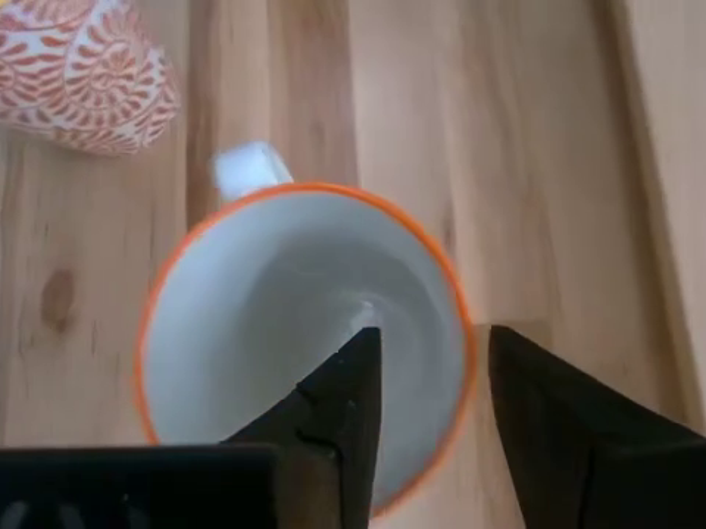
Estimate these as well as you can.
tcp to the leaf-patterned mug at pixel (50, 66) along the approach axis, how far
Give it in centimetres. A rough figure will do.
Only counting the approach direction, the leaf-patterned mug at pixel (50, 66) is forward of the fingertip plane by 8 centimetres.

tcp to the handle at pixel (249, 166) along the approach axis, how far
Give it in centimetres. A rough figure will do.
Only counting the approach direction, the handle at pixel (249, 166) is forward of the fingertip plane by 14 centimetres.

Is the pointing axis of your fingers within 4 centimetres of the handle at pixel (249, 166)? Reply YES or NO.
NO

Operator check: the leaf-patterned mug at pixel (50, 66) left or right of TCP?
The lateral correction needed for the leaf-patterned mug at pixel (50, 66) is to the left.

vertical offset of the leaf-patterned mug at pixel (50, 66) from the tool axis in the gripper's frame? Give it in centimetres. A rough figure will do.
On the wrist cam picture, the leaf-patterned mug at pixel (50, 66) is away from where the fingers aim, vertically, by 6 centimetres up.

